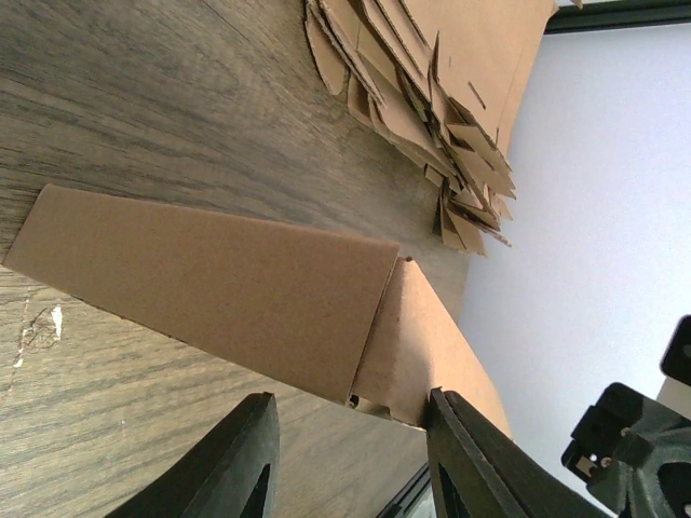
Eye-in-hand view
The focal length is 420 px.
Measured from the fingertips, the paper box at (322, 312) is 29 millimetres away.
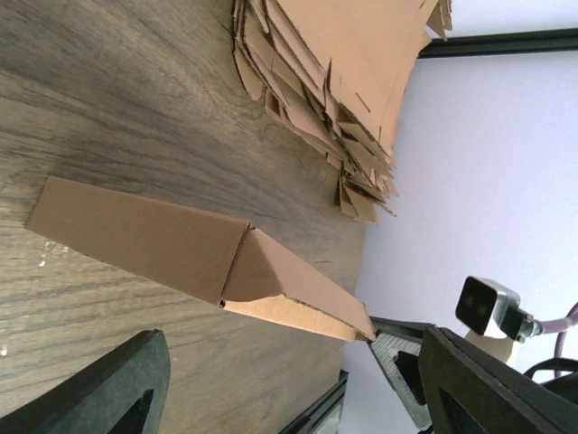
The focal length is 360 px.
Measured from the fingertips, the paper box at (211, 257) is 50 millimetres away.
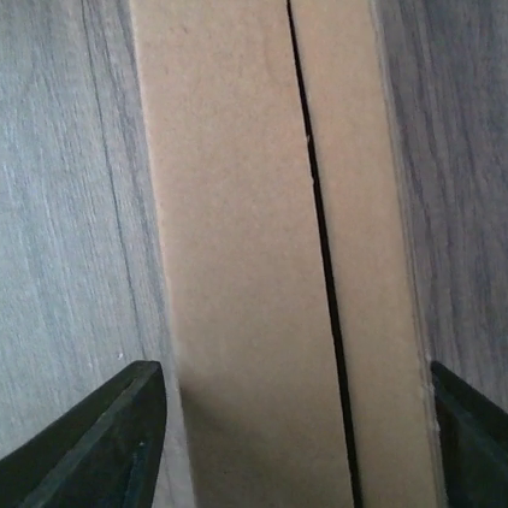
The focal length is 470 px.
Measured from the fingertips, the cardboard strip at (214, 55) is 65 millimetres away.
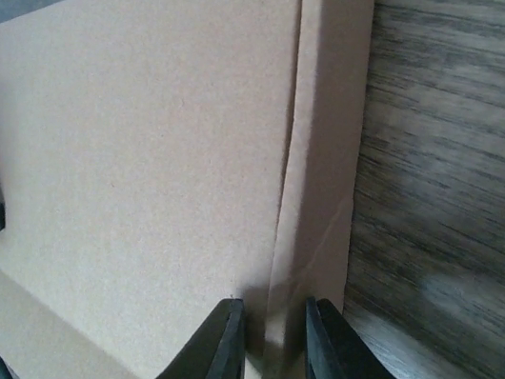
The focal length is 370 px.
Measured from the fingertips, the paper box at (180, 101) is 66 millimetres away.
